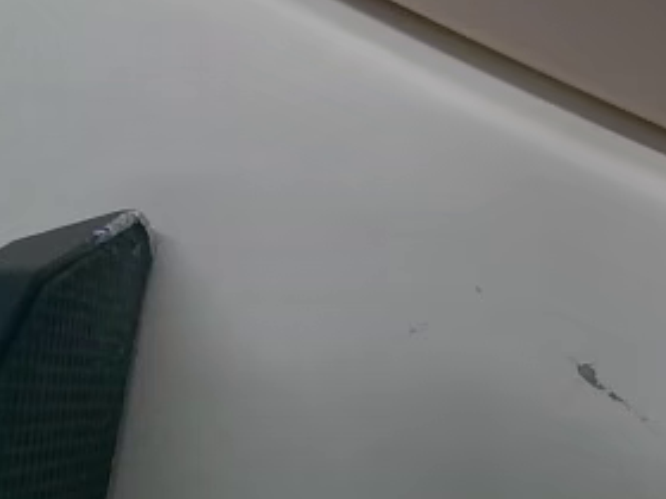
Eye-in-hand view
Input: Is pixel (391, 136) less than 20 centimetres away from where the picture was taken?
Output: Yes
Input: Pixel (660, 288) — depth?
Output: 11.4 centimetres
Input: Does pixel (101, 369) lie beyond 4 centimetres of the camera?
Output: Yes
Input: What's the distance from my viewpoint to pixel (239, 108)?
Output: 11.9 centimetres
